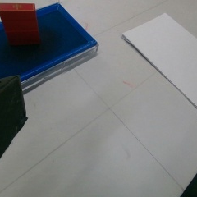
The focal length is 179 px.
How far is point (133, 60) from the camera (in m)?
0.235
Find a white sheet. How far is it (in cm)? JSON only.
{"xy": [180, 57], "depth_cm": 25.2}
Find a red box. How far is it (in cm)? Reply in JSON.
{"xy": [19, 23], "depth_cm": 17.3}
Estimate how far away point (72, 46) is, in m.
0.208
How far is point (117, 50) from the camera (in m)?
0.238
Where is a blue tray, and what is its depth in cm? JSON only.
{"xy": [61, 51], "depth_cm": 20.2}
